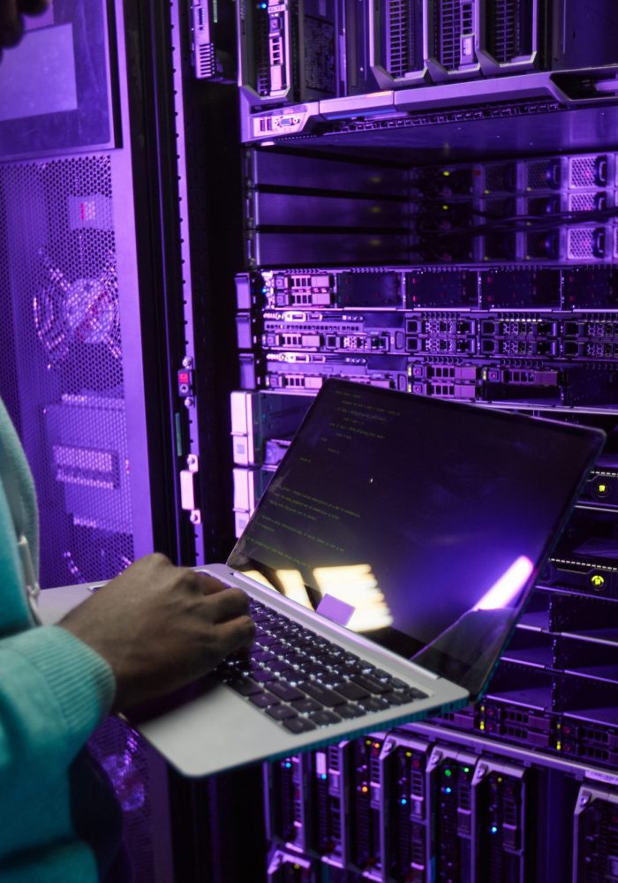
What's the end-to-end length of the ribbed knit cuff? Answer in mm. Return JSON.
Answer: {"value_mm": 84}
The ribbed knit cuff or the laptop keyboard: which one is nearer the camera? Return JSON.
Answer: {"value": "ribbed knit cuff"}
